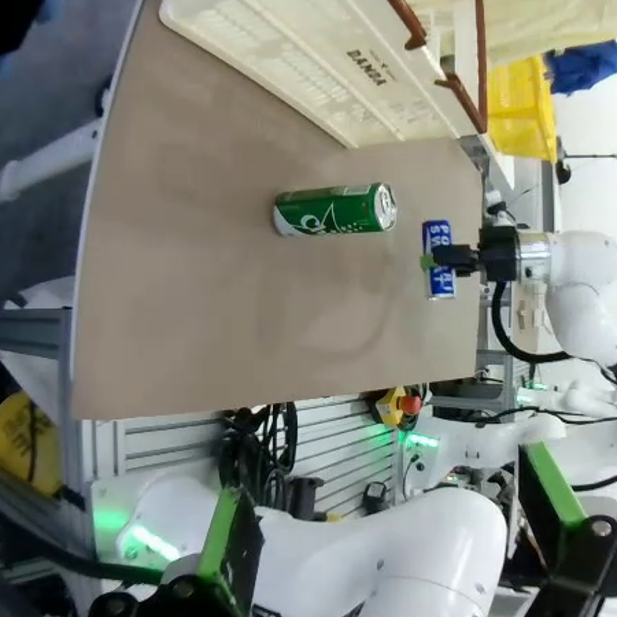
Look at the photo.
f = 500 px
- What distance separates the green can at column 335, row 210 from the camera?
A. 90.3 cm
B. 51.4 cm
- B. 51.4 cm
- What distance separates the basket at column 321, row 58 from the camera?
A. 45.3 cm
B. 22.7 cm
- A. 45.3 cm
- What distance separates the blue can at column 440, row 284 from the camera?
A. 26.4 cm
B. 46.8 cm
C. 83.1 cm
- C. 83.1 cm
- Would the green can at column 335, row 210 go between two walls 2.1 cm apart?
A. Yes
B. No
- B. No
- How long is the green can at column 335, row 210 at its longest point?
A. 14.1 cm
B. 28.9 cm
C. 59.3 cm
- A. 14.1 cm
